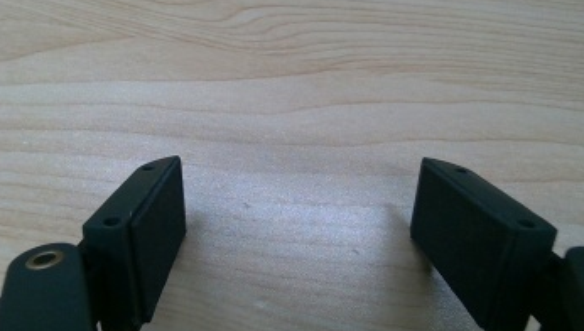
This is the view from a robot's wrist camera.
What's the camera's distance to pixel (x=326, y=169) (cm)? No need to be exact. -> 12 cm
Is it pixel (x=132, y=233) or pixel (x=335, y=316) that's farther from the camera? -> pixel (x=335, y=316)
Could you work out the distance between pixel (x=71, y=294) and pixel (x=335, y=316) (cm)? No need to be exact. -> 6 cm
